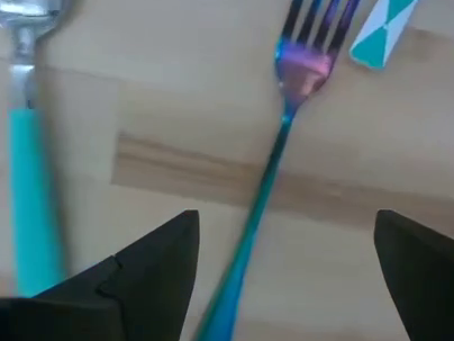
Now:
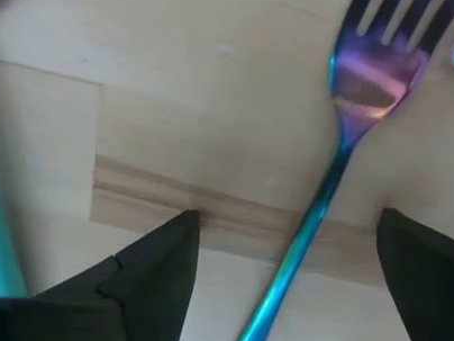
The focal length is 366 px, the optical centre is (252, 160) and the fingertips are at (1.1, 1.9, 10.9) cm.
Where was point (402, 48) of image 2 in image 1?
[319, 49]
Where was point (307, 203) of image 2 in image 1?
[265, 161]
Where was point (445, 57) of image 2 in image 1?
[346, 54]
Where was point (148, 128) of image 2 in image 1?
[155, 109]
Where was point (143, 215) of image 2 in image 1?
[151, 176]
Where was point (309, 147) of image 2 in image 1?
[264, 118]
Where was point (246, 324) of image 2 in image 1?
[225, 274]
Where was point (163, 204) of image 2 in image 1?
[165, 166]
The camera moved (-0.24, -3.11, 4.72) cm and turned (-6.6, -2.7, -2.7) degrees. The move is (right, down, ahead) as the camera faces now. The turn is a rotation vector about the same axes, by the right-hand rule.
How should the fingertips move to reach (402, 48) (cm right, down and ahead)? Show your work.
Same point in image 1: (319, 49)
Lens distortion: small
With the camera's turn undone = (319, 49) rotated by (6.6, 2.7, 2.7) degrees = (347, 4)
Shift in x = 347 - 402 = -55 px
Pixels from centre = 347 - 252 = 95 px
Depth = (focal length * move right - pixels from centre * move ahead) / shift = (366 * (-0.24) - 95 * 4.72) / (-55) = (-87.84 - 448.4) / (-55) = -536.24 / (-55) = 9.7 cm
Right of the camera = (x - centre x) * depth / focal length = (402 - 252) * 9.7 / 366 = 4.0 cm
Down from the camera = (y - centre y) * depth / focal length = (48 - 160) * 9.7 / 366 = -3.0 cm
From the fingertips = (right, down, depth) - fingertips = (4.0, -3.0, 9.7) - (1.1, 1.9, 10.9) = (2.9, -4.9, -1.2) cm
If I closed now, would that point be between the fingertips? no
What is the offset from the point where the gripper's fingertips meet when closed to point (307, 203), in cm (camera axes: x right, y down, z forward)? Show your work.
Same point in image 1: (265, 161)
Lens distortion: small
With the camera's turn undone = (265, 161) rotated by (6.6, 2.7, 2.7) degrees = (283, 120)
Shift in y = 120 - 203 = -83 px
Pixels from centre = 120 - 160 = -40 px
Depth = (focal length * move down - pixels from centre * move ahead) / shift = (366 * (-3.11) - (-40) * 4.72) / (-83) = (-1138.26 - (-188.8)) / (-83) = -949.46 / (-83) = 11.4 cm
Right of the camera = (x - centre x) * depth / focal length = (307 - 252) * 11.4 / 366 = 1.7 cm
Down from the camera = (y - centre y) * depth / focal length = (203 - 160) * 11.4 / 366 = 1.3 cm
From the fingertips = (right, down, depth) - fingertips = (1.7, 1.3, 11.4) - (1.1, 1.9, 10.9) = (0.6, -0.6, 0.5) cm
If I closed now, would that point be between the fingertips? maybe
